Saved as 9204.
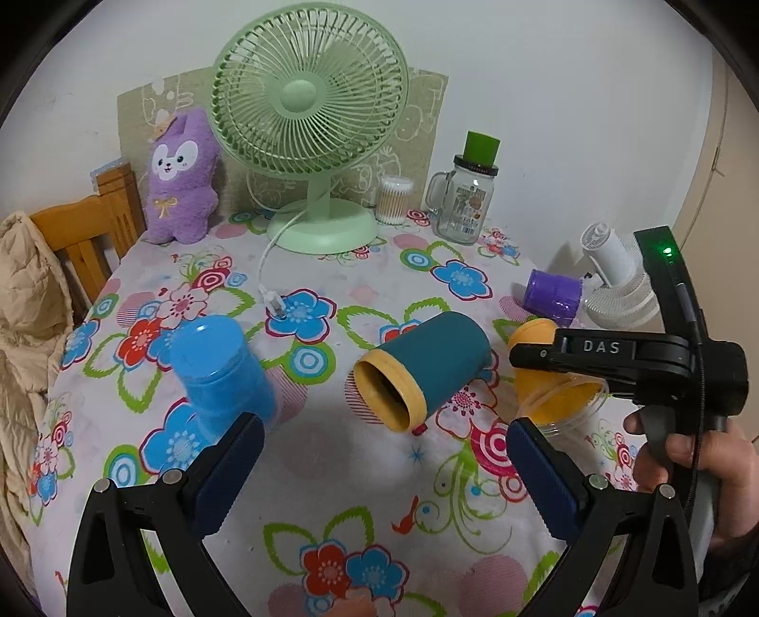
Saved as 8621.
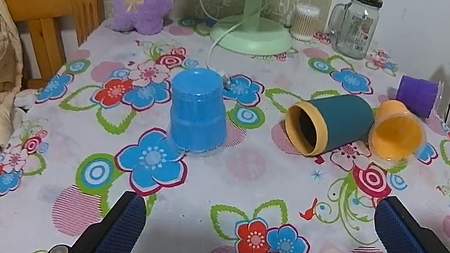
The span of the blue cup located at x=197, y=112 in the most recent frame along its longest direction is 9.4 centimetres.
